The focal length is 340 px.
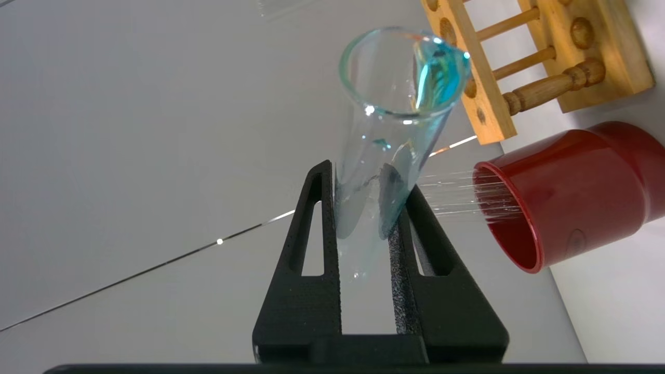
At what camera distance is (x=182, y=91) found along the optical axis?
0.43 meters

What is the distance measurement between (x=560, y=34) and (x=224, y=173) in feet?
1.20

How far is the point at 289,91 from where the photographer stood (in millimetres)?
417

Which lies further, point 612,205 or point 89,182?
point 89,182

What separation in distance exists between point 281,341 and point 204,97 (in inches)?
16.20

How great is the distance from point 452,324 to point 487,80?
0.529ft

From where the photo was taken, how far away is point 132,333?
0.46 m

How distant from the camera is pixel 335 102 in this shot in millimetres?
414

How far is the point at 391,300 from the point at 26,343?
1.691 ft

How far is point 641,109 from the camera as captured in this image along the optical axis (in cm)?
19.9

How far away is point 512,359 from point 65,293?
0.60m

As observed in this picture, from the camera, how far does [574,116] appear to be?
25.7 cm

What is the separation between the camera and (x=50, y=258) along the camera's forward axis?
0.46 meters

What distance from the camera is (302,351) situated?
68 mm

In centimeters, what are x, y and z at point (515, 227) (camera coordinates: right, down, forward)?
(14.4, 3.3, 25.7)

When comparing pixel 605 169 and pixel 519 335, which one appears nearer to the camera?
pixel 605 169

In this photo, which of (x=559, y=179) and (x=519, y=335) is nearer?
(x=559, y=179)

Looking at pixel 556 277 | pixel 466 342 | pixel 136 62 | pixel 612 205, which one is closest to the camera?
pixel 466 342

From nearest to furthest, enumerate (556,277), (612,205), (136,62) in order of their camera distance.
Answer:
(612,205)
(556,277)
(136,62)

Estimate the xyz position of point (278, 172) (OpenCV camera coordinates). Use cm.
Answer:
(-6.4, -1.5, 42.5)

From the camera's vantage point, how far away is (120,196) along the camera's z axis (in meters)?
0.44

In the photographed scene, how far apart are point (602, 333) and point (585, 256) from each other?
99mm

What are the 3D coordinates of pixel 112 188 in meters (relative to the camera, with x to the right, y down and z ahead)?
(-0.287, 0.005, 0.441)
